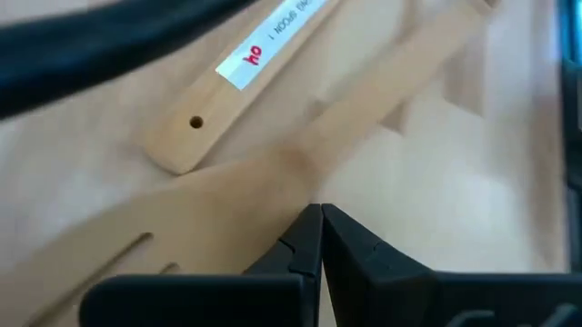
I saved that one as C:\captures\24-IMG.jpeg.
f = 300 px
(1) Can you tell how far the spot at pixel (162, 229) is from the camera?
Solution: 9.9 centimetres from the camera.
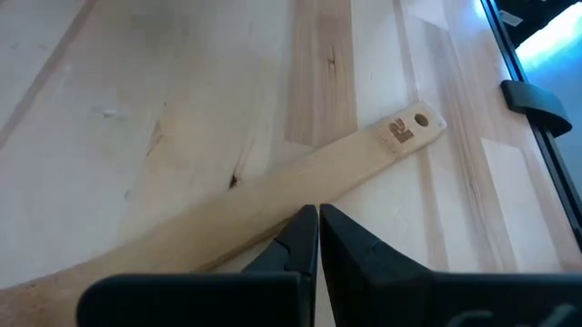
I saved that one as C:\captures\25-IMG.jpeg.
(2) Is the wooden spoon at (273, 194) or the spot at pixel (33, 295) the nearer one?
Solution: Looks like the spot at pixel (33, 295).
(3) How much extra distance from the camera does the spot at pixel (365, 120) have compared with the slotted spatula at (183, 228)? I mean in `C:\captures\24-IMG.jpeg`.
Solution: Looks like 3.6 centimetres.
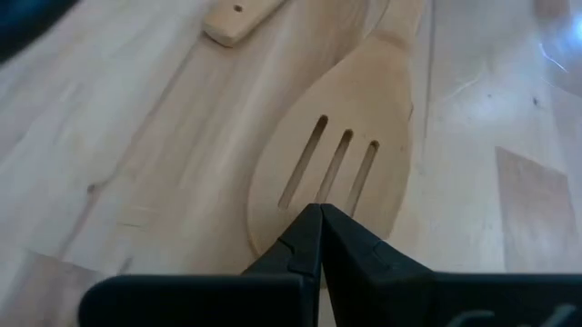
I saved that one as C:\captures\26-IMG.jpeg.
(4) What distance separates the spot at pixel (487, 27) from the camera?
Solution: About 19.4 centimetres.
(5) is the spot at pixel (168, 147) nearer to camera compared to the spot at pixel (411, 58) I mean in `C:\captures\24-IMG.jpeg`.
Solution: yes
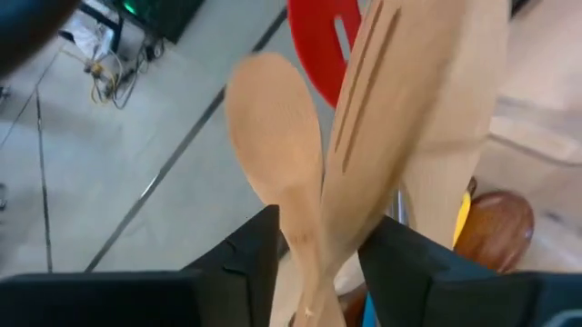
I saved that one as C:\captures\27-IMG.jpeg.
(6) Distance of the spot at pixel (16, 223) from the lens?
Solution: Depth: 336.2 centimetres.
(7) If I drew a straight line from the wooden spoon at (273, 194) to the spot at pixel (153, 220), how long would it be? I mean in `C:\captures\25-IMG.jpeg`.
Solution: They're about 4.4 centimetres apart.
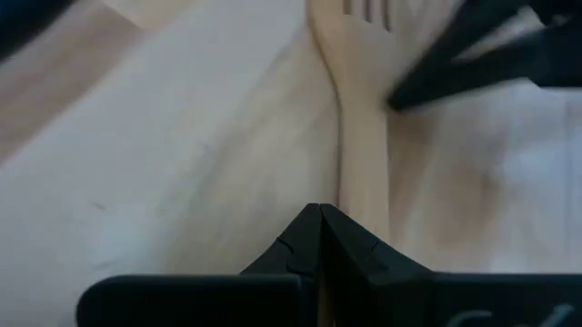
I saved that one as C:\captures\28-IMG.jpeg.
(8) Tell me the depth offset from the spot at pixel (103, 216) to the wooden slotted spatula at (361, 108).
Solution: Around 4.1 centimetres deeper.
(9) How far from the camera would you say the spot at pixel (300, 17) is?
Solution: Depth: 13.0 centimetres.
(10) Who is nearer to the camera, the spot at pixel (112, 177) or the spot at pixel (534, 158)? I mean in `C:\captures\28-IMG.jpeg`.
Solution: The spot at pixel (112, 177) is closer to the camera.
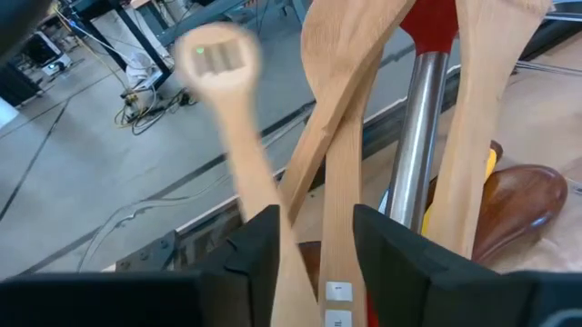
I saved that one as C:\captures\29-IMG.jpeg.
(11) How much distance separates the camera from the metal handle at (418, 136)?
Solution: Roughly 15.3 centimetres.
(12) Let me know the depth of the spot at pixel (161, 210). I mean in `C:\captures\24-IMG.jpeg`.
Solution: It's 10.0 centimetres away.
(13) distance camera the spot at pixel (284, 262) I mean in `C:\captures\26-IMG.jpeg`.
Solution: Estimated at 6.4 centimetres.
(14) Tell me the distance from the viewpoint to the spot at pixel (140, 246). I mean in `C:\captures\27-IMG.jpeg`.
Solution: I'd estimate 193.4 centimetres.
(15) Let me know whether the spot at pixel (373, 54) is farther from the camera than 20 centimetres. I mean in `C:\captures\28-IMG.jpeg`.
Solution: no
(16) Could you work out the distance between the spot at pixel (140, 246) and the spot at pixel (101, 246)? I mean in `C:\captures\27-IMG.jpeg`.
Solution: Close to 54.6 centimetres.
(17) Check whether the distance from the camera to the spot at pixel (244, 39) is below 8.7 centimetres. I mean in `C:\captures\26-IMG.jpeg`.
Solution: no
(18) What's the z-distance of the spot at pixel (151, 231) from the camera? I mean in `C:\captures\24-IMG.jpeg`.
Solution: 9.7 centimetres.
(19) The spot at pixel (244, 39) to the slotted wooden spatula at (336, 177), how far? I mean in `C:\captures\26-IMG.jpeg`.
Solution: About 7.7 centimetres.
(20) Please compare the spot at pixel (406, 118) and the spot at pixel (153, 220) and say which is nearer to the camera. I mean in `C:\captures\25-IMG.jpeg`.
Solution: The spot at pixel (153, 220).
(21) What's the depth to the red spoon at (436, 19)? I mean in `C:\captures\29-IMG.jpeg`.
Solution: Its depth is about 16.6 centimetres.
